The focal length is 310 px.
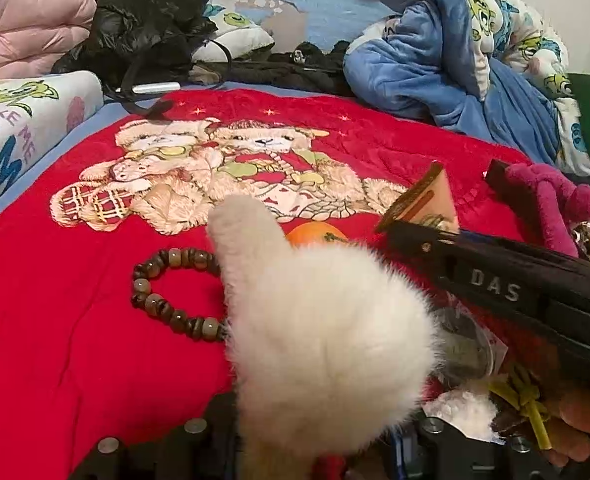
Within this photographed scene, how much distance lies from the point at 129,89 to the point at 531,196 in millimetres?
801

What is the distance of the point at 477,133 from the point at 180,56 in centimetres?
81.2

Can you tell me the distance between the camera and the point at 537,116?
66.5 cm

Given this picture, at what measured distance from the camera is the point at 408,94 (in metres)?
0.668

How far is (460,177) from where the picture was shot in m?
0.396

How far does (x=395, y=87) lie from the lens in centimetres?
65.8

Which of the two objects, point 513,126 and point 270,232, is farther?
point 513,126

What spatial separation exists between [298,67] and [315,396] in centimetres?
96.3

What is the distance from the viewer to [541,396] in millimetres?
90

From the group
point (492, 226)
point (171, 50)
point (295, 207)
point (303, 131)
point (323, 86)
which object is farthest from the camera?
point (323, 86)

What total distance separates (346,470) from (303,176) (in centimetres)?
25.1

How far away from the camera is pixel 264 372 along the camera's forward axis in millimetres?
71

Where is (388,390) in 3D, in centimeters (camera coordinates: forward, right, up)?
(6.2, 2.2, -3.5)

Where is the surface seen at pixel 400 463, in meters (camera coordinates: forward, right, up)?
(0.057, 0.026, -0.055)

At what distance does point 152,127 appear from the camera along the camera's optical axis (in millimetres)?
370

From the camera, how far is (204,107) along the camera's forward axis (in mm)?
452

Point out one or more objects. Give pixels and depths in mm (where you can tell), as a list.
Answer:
- cream plush toy (326, 345): 67 mm
- bead bracelet (172, 296)
- tangerine (311, 235): 161 mm
- red blanket (38, 345)

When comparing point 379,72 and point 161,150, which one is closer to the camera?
point 161,150
